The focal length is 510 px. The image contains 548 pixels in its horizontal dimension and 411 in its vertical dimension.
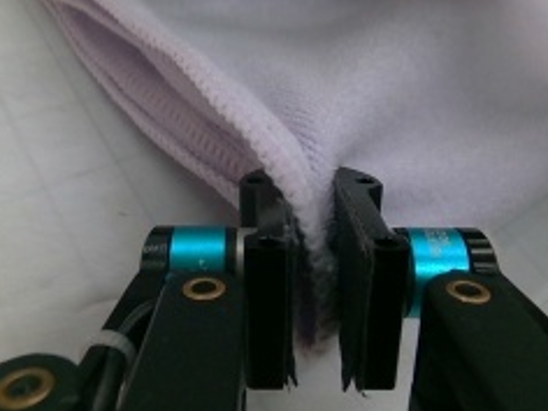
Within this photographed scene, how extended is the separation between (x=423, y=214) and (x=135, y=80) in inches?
3.52

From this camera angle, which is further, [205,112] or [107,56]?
[107,56]

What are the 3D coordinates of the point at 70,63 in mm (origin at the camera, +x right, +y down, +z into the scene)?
(-62, -43, 150)

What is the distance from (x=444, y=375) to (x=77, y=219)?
0.09 m

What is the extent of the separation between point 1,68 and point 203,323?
0.390 feet

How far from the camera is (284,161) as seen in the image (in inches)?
3.75

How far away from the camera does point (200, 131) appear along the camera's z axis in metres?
0.12

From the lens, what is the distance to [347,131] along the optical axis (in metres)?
0.14

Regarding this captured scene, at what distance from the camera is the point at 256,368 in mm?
80

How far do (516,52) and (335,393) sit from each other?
160 millimetres

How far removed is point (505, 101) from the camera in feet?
0.61

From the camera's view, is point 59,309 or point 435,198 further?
point 435,198

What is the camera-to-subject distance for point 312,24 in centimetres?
18.0

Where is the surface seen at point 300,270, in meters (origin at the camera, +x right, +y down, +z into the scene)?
(0.005, 0.012, 0.096)

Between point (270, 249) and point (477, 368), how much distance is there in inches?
1.24

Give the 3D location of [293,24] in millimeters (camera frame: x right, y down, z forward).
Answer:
(7, -65, 178)

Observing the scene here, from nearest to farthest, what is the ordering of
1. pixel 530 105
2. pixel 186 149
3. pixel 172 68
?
pixel 172 68 → pixel 186 149 → pixel 530 105

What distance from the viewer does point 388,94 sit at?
0.535 ft

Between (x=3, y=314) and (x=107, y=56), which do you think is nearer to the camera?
(x=3, y=314)

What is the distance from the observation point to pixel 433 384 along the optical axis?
2.90 inches

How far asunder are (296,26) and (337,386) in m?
0.12

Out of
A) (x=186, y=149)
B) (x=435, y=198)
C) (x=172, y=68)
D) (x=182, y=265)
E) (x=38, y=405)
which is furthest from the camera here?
(x=435, y=198)

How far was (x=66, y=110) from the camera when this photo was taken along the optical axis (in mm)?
141
